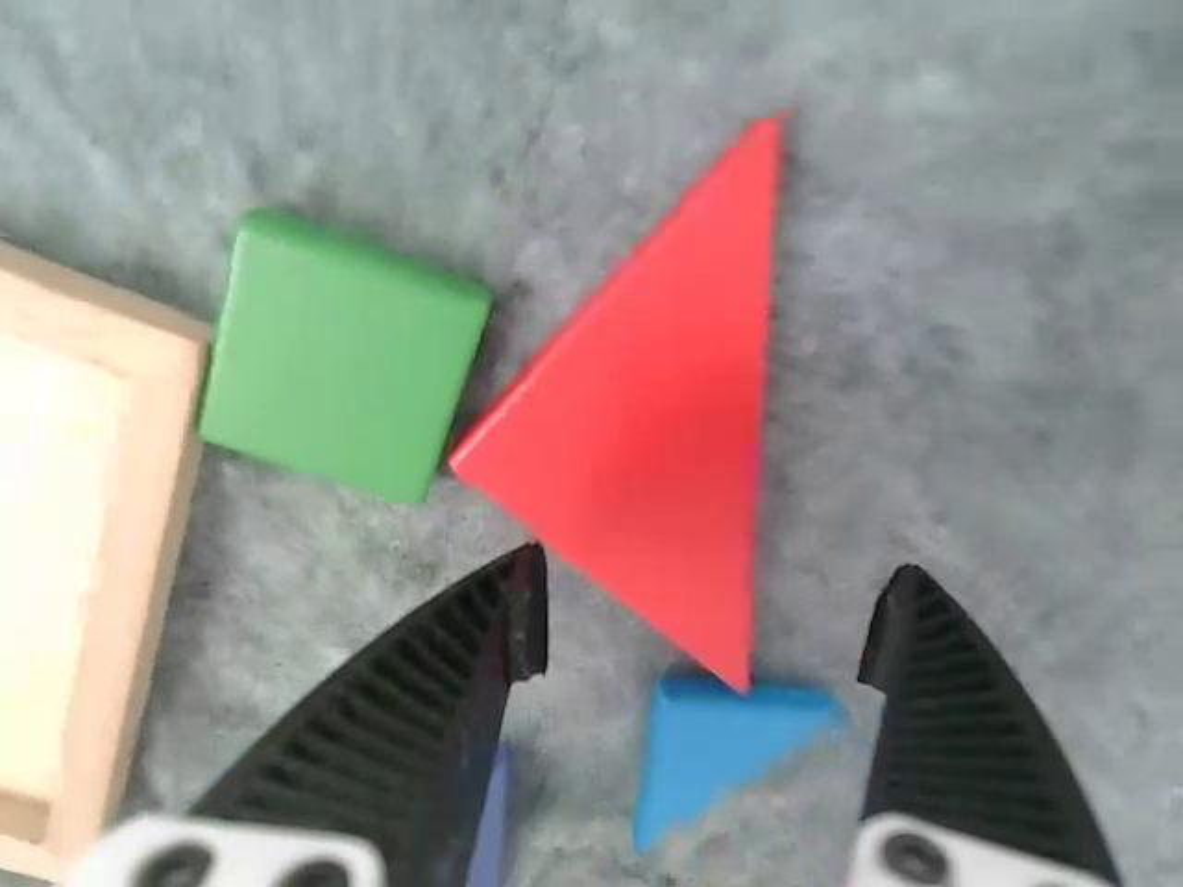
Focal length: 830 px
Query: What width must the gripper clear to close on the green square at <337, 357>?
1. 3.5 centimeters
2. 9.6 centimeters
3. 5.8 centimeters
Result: 1.
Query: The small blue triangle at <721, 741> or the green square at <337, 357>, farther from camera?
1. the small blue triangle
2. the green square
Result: 1.
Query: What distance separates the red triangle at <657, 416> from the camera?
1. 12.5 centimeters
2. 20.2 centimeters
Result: 1.
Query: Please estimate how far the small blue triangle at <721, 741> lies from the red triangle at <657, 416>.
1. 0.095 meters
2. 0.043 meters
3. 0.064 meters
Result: 3.
